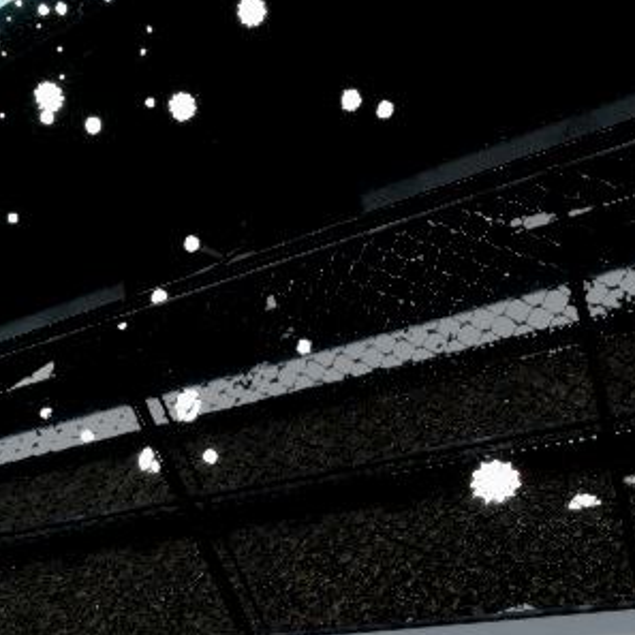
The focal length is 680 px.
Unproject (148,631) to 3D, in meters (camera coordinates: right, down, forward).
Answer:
(-1.16, 2.15, 4.29)

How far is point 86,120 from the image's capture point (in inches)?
346

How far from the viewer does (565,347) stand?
6.24 metres

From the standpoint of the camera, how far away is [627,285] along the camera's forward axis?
740 centimetres

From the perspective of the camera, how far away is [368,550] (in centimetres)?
429

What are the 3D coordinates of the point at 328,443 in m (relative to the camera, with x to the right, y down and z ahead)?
(0.08, 1.18, 6.09)

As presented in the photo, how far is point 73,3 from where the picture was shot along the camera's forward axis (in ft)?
87.1

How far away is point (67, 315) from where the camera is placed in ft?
31.2

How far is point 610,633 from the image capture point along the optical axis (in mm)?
3199

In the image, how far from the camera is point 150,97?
9.59m

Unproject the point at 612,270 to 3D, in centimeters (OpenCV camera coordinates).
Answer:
(309, -40, 780)
